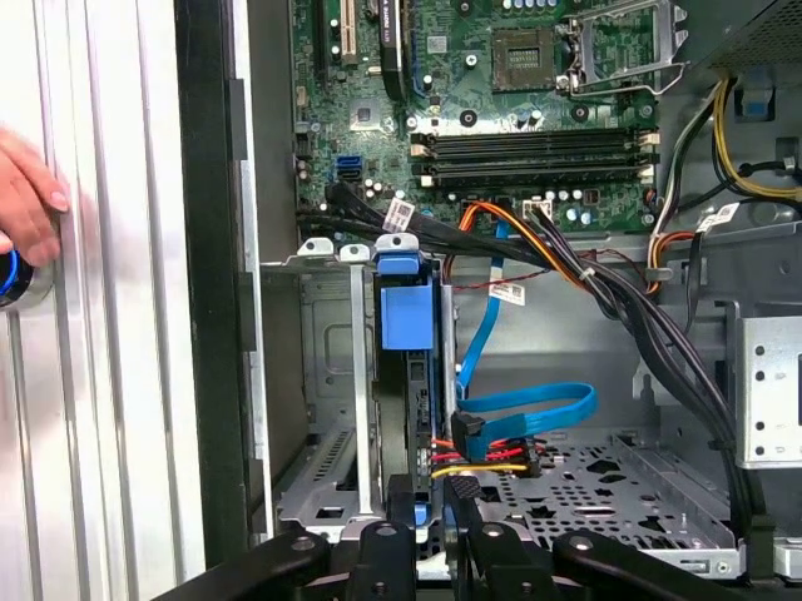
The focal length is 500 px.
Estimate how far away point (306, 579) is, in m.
0.103
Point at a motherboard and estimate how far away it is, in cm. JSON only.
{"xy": [439, 105], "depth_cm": 34.0}
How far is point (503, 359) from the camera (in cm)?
36.4
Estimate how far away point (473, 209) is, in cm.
30.9
